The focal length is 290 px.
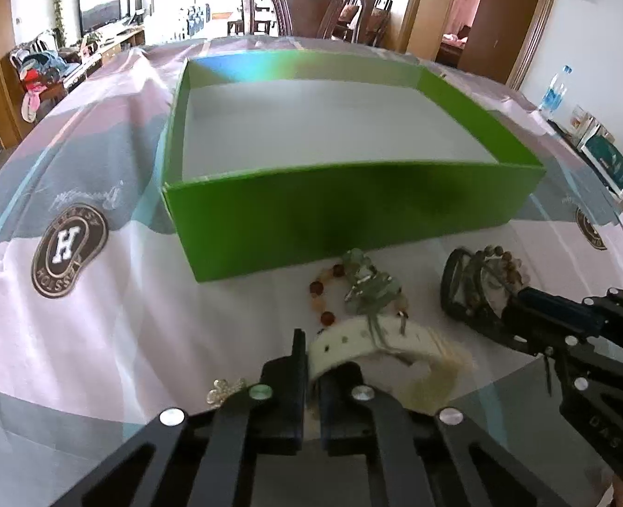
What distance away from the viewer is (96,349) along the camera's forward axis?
12.1cm

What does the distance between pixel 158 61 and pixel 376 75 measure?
17.20 inches

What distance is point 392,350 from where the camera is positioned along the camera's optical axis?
8.9 centimetres

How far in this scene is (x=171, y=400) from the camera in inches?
4.55

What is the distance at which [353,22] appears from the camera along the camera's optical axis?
2.12 meters

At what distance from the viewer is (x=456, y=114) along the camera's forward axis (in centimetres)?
26.0

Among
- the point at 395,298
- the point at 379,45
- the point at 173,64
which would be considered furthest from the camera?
the point at 379,45

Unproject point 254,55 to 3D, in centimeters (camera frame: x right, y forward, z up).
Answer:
(-5.5, 22.6, 19.4)

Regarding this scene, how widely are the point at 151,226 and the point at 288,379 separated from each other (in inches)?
5.81

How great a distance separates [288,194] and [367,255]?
0.271 ft

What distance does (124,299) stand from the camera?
141 mm

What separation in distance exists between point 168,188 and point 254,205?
1.50 inches

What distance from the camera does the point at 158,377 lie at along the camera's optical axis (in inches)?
4.76

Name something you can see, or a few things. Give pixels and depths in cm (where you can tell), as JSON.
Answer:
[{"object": "green pendant", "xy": [368, 286], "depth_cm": 15.1}, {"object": "white watch", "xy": [368, 346], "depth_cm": 9.1}, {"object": "small flower-shaped brooch", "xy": [225, 390]}, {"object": "wooden chair", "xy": [308, 11]}, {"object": "water bottle", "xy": [552, 93]}, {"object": "empty green box", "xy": [346, 211], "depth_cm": 14.5}]

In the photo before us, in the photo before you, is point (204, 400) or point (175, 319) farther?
point (175, 319)

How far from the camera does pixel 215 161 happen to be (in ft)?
0.72

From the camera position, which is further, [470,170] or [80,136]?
[80,136]

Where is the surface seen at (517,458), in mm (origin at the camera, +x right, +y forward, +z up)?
(132, 109, -128)
